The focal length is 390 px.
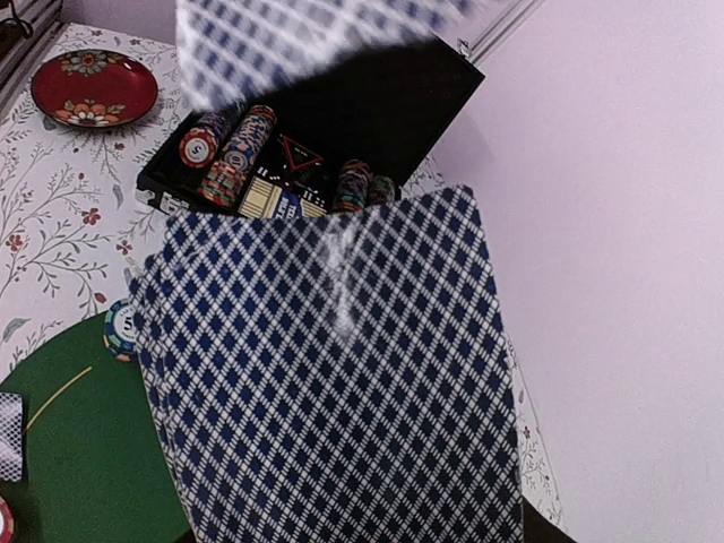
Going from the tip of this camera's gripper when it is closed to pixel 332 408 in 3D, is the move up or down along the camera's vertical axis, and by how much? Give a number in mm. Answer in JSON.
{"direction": "up", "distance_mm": 30}

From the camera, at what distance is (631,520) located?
0.354 meters

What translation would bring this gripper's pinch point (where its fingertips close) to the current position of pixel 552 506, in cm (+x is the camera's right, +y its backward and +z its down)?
(26.8, -33.9, 28.6)

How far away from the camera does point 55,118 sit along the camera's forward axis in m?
0.281

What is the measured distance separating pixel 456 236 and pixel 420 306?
15mm

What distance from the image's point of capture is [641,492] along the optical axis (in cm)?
35.6

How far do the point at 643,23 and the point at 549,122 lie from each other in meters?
0.246

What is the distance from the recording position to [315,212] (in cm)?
41.8

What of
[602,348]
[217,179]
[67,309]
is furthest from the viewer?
[602,348]

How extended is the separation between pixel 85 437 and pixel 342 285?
259mm

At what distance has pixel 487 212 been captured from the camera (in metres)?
0.642

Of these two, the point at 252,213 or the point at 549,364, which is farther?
the point at 549,364

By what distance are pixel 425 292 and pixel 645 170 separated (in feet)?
1.762

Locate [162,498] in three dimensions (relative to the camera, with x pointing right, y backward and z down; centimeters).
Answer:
(-14.2, -21.2, 16.1)

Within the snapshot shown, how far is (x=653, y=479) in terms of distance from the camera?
1.144 ft

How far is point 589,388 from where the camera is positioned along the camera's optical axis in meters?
0.454

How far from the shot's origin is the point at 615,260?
45.0 cm

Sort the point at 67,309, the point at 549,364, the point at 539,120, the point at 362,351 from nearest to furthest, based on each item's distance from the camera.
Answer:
1. the point at 362,351
2. the point at 67,309
3. the point at 549,364
4. the point at 539,120

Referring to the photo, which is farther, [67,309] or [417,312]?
[67,309]

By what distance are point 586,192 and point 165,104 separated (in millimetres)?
589

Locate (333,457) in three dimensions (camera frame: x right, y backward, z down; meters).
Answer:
(-0.005, -0.055, 0.029)

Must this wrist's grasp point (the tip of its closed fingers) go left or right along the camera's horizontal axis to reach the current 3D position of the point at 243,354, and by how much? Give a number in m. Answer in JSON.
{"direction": "left", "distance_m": 0.020}

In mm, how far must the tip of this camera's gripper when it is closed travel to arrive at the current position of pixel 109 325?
214

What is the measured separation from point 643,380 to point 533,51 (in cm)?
57.3

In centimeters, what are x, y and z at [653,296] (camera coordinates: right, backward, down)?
(37.6, -40.1, 3.6)

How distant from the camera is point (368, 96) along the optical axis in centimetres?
47.5

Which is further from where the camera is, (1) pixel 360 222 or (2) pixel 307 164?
(2) pixel 307 164
